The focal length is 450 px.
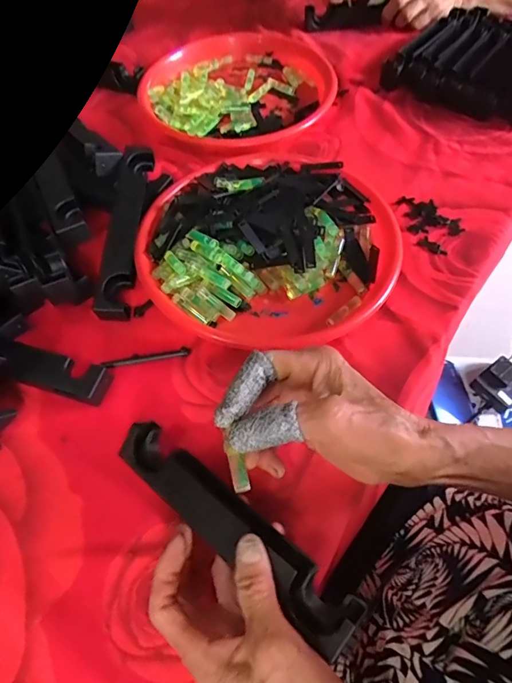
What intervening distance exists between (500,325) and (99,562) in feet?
5.338

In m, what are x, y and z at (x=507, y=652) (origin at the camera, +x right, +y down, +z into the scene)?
(0.143, 0.177, 0.258)

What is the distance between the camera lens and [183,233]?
44.2cm

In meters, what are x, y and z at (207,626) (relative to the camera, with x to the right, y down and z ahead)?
(-0.029, 0.172, 0.274)

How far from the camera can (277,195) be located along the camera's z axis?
17.87 inches

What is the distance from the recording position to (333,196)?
18.21 inches

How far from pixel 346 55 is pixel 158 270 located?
44.5 centimetres

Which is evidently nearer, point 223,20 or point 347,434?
point 347,434

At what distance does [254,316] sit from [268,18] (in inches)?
21.49

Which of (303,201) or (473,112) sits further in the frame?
(473,112)

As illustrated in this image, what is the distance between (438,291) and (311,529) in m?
0.252

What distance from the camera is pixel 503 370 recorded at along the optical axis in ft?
2.603

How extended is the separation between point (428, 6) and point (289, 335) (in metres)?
0.557

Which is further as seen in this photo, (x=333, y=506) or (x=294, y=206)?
(x=294, y=206)

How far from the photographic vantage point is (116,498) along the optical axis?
0.353 metres

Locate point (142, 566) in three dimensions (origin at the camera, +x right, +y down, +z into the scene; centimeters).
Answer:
(-8.2, 16.3, 32.8)

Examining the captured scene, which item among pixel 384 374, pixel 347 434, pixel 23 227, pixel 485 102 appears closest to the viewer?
pixel 347 434

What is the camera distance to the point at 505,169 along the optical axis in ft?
1.699

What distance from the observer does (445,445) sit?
0.274 m

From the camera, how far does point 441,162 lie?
524 mm

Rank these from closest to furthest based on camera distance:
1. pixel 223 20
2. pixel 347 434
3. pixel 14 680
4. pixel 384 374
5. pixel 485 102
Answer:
pixel 347 434 < pixel 14 680 < pixel 384 374 < pixel 485 102 < pixel 223 20

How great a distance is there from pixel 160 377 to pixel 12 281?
155 mm

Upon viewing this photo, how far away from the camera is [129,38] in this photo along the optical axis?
28.53 inches
